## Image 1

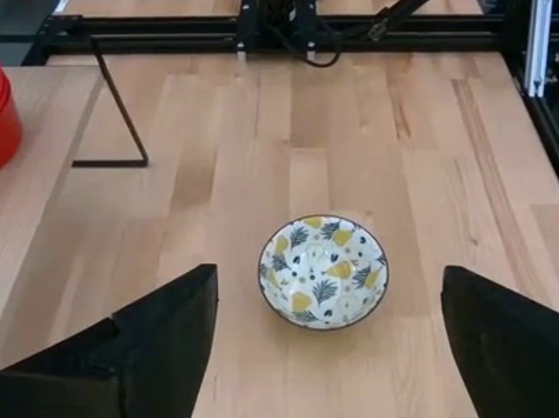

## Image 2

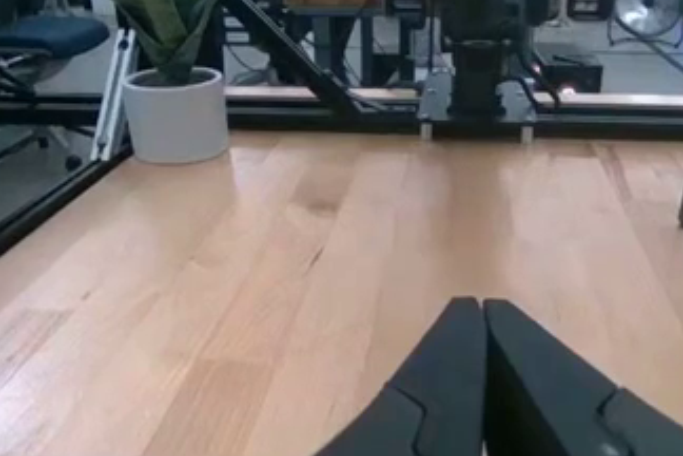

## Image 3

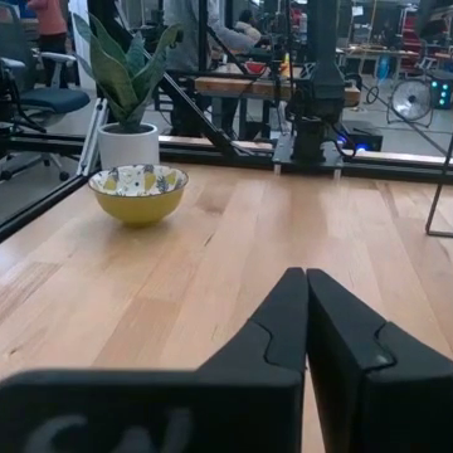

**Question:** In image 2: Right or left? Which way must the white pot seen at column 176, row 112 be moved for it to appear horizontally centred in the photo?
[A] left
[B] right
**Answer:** [B]

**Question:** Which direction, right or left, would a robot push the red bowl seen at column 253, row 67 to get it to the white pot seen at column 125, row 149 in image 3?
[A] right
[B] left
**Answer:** [B]

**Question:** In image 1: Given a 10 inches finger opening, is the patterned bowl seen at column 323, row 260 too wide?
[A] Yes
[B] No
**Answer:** [B]

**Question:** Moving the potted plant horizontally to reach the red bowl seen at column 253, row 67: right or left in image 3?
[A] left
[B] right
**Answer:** [B]

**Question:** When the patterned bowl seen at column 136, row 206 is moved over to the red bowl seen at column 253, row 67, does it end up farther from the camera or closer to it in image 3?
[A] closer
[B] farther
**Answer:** [B]

